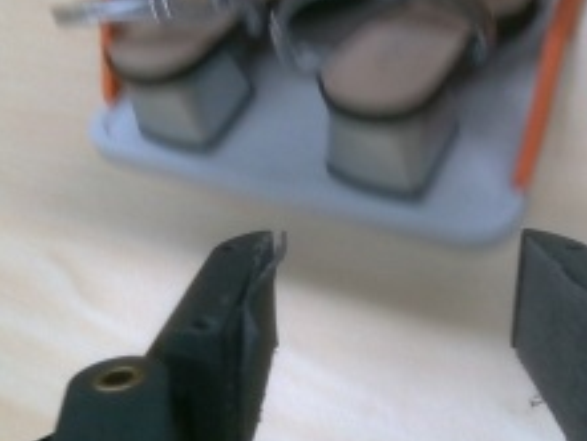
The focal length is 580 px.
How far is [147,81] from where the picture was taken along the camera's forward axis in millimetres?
278

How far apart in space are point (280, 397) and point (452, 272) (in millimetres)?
91

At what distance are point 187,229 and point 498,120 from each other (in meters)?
0.164

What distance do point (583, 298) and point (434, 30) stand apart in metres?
0.198

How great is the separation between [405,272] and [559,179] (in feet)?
0.288

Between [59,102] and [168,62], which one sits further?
[59,102]

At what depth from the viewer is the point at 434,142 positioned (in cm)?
25.0

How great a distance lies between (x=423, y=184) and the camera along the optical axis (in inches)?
10.06

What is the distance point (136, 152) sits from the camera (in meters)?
0.319

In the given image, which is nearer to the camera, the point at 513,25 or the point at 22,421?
the point at 22,421

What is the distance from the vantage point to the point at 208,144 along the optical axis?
307 mm

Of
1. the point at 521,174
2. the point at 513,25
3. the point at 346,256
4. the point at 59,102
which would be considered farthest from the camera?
the point at 59,102

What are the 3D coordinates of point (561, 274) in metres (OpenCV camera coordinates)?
(0.040, 0.008, 0.082)

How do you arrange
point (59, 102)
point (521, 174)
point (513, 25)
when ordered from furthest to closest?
point (59, 102), point (513, 25), point (521, 174)

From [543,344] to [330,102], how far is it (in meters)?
0.164

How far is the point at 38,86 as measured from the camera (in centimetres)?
39.2

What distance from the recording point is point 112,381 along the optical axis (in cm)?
7.0

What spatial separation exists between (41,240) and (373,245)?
0.570ft

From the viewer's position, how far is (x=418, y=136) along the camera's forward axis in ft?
0.771

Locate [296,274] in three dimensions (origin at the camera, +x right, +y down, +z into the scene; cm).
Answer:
(0.2, 2.5, 26.6)

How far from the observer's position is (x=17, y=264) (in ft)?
1.001

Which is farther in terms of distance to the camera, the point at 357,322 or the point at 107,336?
the point at 107,336

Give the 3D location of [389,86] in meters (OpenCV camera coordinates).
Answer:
(0.039, -0.054, 0.230)
